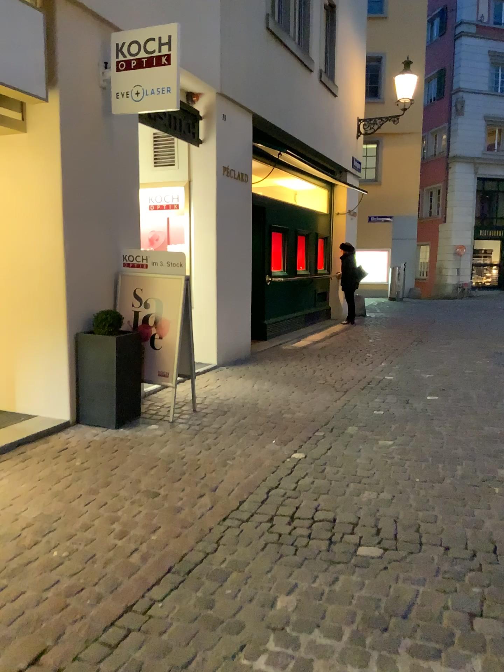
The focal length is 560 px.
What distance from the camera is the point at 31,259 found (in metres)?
4.25

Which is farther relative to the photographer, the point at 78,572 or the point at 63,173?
the point at 63,173

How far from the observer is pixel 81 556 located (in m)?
2.43

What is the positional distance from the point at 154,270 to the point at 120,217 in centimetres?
51

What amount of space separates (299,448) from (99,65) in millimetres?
3274

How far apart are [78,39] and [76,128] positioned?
638 millimetres

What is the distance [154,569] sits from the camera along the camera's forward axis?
2348 mm

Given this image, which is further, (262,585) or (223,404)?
(223,404)

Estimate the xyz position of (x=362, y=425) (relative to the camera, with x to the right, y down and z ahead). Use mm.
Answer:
(861, 747, 4297)

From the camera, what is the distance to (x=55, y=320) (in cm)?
423

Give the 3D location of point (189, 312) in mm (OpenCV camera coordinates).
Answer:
(-508, -133, 4559)

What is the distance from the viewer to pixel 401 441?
388 cm

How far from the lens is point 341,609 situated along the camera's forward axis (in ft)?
6.68

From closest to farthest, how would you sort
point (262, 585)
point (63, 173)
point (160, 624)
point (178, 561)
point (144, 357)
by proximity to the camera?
point (160, 624) → point (262, 585) → point (178, 561) → point (63, 173) → point (144, 357)

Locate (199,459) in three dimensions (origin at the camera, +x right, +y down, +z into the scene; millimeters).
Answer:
(-334, 849, 3607)

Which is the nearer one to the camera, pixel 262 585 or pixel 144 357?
pixel 262 585

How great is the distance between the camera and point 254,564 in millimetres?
2369

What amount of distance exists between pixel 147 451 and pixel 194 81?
8.90 ft

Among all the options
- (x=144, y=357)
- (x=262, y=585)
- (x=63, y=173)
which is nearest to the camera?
(x=262, y=585)

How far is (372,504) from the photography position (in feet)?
9.57

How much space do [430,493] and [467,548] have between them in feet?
1.92

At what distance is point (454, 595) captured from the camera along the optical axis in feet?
6.86

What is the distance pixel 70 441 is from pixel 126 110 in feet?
8.30
